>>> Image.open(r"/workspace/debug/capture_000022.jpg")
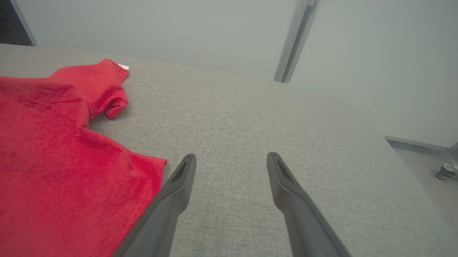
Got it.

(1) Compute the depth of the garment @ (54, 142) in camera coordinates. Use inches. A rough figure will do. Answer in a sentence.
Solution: I'd estimate 6 inches.
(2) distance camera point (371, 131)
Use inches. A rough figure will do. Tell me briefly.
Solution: Estimated at 11 inches.
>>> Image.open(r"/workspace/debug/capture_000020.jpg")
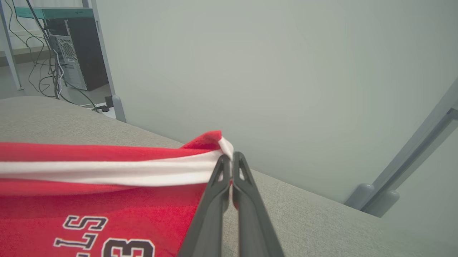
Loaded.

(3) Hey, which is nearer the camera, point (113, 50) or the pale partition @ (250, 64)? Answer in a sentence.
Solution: The pale partition @ (250, 64) is closer.
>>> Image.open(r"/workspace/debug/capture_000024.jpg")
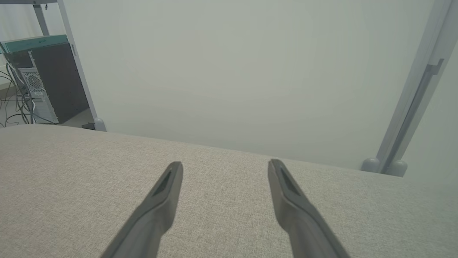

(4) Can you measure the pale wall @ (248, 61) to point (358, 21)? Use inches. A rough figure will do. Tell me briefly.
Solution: Roughly 10 inches in a straight line.
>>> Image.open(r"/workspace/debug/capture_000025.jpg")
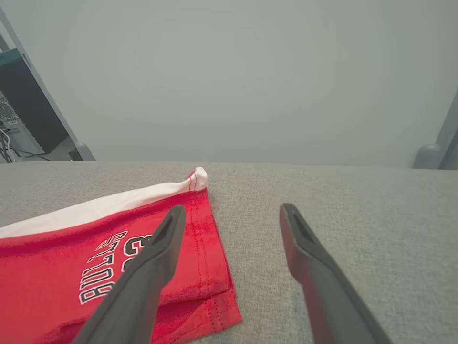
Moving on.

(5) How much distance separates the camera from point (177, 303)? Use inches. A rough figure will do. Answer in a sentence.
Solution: It's roughly 6 inches from the lens.
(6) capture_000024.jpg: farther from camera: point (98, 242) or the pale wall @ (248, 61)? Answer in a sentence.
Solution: It's the pale wall @ (248, 61).
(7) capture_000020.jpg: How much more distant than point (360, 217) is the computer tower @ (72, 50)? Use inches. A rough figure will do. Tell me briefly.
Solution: About 25 inches further away.
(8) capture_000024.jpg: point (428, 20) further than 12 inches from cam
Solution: yep
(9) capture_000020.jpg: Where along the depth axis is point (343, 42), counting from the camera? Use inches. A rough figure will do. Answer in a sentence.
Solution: It's about 14 inches away.
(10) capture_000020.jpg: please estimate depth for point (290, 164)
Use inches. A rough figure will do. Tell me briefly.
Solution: Roughly 22 inches.
